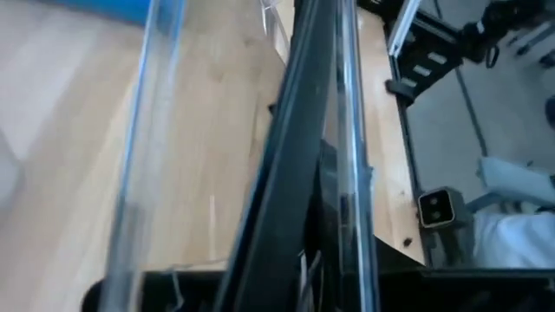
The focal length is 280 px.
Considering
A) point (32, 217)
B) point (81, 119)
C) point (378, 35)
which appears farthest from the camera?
point (378, 35)

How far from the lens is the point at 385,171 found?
38.1cm

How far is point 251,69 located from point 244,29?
7.4cm

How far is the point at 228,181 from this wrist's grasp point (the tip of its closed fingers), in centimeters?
18.5

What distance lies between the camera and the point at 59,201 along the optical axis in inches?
8.63

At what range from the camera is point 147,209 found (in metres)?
0.24

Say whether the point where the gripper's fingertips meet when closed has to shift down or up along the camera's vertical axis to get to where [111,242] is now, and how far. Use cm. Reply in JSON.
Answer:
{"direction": "down", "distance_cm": 4.7}

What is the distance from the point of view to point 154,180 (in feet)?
0.84

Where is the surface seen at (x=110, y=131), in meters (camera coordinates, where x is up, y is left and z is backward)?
(0.026, 0.157, -0.259)

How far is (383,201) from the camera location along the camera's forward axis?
1.168 feet

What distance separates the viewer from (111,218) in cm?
22.8

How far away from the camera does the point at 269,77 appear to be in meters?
0.37

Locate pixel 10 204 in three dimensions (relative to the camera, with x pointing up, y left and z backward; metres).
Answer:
(-0.033, 0.200, -0.207)

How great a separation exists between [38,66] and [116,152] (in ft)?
0.36

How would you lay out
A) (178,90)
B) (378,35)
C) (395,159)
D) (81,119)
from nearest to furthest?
1. (81,119)
2. (178,90)
3. (395,159)
4. (378,35)

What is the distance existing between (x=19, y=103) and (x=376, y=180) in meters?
0.38

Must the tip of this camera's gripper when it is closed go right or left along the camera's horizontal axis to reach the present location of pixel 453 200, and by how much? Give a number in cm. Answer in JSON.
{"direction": "right", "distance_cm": 19.6}

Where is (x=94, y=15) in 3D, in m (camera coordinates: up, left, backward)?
(0.160, 0.204, -0.307)

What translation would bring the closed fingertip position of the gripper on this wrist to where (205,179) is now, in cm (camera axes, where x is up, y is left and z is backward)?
(-0.1, 8.3, -16.5)

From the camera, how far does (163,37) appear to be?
1.082ft

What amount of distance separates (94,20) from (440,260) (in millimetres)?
485

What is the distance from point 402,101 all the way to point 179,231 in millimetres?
403

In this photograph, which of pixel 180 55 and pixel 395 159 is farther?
pixel 395 159

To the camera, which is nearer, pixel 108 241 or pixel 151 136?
pixel 108 241

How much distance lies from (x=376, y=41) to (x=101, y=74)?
0.46m

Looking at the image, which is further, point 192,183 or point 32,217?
point 192,183

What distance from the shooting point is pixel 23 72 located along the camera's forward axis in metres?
0.25
